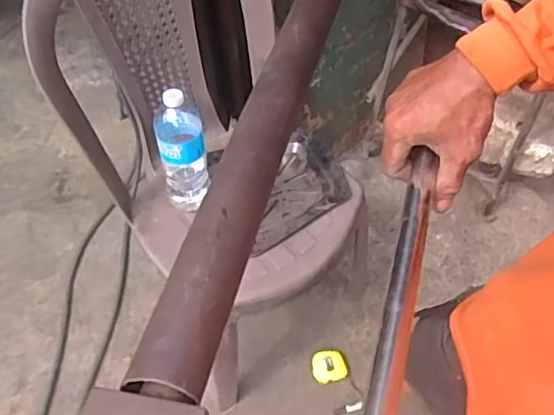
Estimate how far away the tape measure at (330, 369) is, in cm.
129.5
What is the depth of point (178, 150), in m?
0.956
